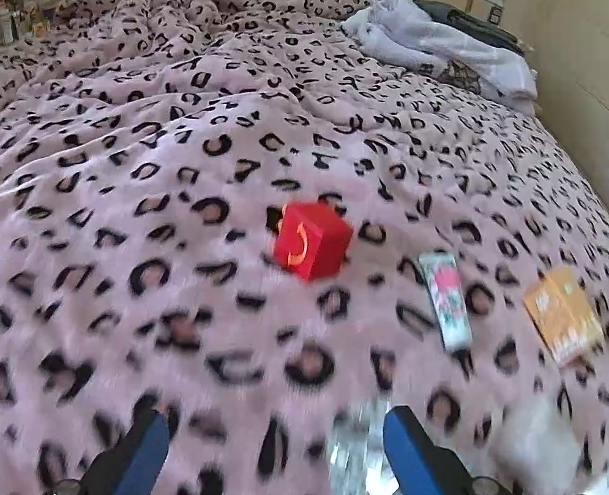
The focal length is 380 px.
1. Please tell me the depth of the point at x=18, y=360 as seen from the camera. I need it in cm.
21.2cm.
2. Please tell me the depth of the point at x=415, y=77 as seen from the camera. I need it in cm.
81.3cm.
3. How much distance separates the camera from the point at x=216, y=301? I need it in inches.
11.0in.
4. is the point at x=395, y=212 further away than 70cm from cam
No.
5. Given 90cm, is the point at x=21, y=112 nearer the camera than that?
Yes.
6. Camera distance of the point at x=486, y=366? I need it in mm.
285mm.
